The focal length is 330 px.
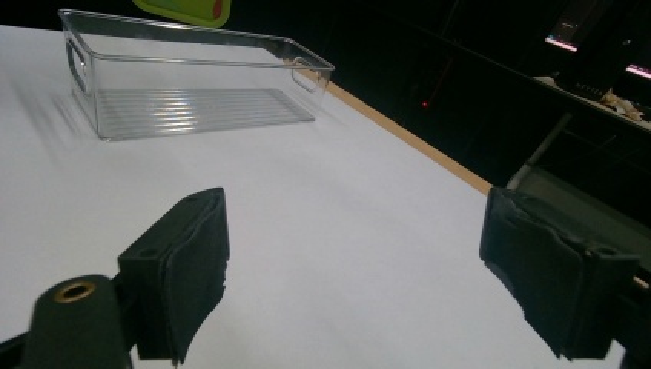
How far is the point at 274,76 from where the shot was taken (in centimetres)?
36.0

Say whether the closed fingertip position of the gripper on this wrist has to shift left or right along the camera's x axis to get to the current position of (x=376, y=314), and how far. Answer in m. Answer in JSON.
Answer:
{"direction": "right", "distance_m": 0.026}

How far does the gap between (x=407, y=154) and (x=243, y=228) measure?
0.897 ft

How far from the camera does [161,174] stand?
271 mm

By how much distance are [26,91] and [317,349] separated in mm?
339

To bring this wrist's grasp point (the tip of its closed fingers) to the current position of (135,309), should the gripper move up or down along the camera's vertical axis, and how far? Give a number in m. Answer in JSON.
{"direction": "down", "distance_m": 0.017}

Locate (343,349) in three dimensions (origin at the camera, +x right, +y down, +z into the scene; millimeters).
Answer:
(11, 98, 196)

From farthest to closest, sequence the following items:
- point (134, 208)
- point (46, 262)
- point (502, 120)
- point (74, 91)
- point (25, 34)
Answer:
point (502, 120) → point (25, 34) → point (74, 91) → point (134, 208) → point (46, 262)

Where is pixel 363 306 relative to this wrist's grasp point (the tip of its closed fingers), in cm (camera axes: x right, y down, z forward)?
(1.7, 7.7, 11.4)

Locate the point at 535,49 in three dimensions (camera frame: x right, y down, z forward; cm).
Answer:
(86.8, -55.3, 136.7)

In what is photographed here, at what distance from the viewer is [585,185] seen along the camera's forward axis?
1.558 m

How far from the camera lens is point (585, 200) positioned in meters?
1.454

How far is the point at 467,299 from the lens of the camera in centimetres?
26.3

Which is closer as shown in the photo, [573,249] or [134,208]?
[573,249]

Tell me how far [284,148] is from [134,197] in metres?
0.162

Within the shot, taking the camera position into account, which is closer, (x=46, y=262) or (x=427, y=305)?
(x=46, y=262)

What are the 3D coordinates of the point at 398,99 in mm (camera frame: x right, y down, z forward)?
(371, -428, 1682)

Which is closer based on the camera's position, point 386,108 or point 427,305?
point 427,305

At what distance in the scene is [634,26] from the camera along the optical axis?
92.0 cm

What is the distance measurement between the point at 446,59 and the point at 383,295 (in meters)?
1.819

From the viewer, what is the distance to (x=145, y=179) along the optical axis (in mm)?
260

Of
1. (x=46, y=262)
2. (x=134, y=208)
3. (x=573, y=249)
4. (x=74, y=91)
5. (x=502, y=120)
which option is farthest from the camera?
(x=502, y=120)

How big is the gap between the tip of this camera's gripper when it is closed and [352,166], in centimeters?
26.6

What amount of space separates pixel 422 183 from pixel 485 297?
158 mm

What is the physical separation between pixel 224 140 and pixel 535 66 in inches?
59.32

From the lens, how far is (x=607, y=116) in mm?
901

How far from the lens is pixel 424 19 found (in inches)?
55.74
